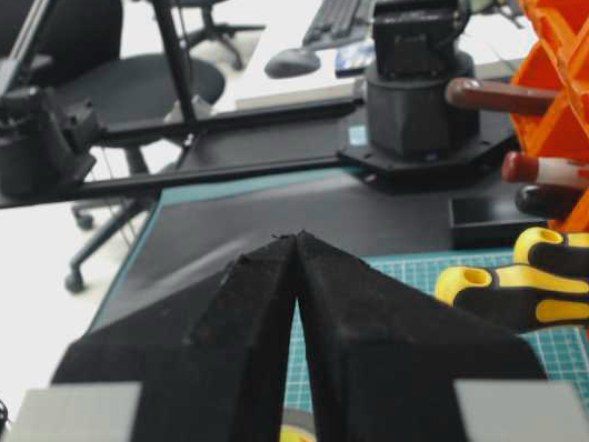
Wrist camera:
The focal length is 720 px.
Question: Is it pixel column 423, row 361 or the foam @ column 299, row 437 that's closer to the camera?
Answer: Pixel column 423, row 361

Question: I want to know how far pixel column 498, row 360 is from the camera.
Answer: 6.2 cm

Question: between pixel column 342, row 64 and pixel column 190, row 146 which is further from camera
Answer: Pixel column 342, row 64

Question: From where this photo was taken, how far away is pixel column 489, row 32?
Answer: 108.2 cm

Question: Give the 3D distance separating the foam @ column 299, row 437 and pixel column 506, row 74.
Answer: 68.2 cm

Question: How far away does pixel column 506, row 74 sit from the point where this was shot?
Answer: 97.3 cm

